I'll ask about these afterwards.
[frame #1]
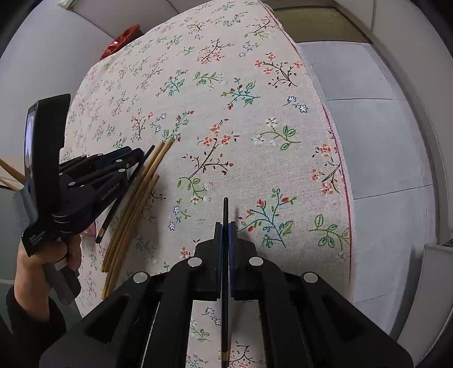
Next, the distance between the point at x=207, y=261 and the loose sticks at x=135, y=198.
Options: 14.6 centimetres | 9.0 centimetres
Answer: 14.6 centimetres
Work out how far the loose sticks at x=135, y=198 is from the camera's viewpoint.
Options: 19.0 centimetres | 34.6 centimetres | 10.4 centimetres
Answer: 19.0 centimetres
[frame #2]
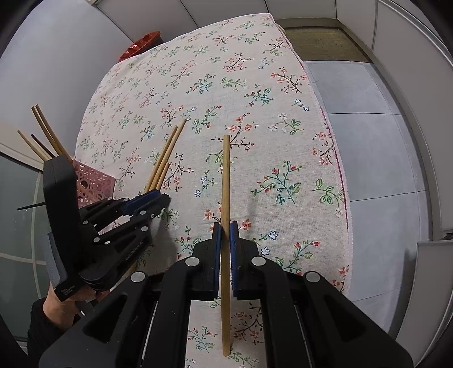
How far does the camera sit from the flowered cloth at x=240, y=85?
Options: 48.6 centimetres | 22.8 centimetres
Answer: 22.8 centimetres
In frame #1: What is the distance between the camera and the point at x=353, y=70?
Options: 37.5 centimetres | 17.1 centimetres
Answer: 37.5 centimetres
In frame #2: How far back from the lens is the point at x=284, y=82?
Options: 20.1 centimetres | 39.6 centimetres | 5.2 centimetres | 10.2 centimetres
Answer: 20.1 centimetres
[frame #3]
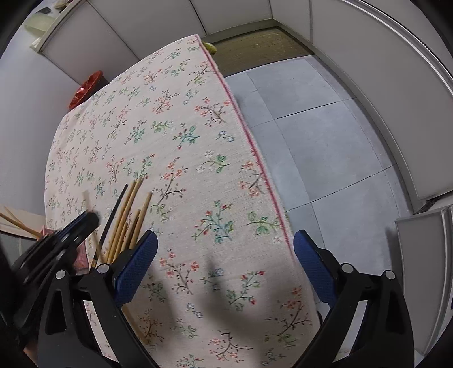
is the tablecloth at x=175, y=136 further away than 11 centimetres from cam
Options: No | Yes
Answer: Yes
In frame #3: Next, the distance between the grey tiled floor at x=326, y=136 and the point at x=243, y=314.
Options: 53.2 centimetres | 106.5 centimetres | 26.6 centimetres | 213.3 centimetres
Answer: 53.2 centimetres
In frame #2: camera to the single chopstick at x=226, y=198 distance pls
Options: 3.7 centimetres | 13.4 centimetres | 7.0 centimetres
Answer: 13.4 centimetres
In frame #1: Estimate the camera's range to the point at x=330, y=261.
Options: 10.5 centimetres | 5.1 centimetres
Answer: 10.5 centimetres
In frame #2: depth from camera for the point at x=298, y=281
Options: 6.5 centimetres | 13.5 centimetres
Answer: 6.5 centimetres
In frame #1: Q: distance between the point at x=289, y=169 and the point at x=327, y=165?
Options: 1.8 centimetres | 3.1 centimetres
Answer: 3.1 centimetres
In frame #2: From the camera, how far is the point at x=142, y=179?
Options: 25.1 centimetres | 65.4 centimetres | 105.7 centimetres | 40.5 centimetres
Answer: 25.1 centimetres
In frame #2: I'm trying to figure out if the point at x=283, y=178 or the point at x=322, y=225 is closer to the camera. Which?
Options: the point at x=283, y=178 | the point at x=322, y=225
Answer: the point at x=322, y=225
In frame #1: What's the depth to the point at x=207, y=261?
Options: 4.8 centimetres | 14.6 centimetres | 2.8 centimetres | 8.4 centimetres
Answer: 8.4 centimetres
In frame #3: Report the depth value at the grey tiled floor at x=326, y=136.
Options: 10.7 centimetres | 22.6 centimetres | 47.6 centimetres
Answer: 47.6 centimetres
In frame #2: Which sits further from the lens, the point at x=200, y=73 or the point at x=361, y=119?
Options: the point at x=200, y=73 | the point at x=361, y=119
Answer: the point at x=361, y=119
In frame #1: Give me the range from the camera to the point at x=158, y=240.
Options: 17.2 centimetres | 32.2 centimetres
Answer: 17.2 centimetres
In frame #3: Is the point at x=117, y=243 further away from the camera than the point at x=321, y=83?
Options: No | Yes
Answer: No
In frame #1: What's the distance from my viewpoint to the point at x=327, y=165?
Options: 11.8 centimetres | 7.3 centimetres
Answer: 11.8 centimetres
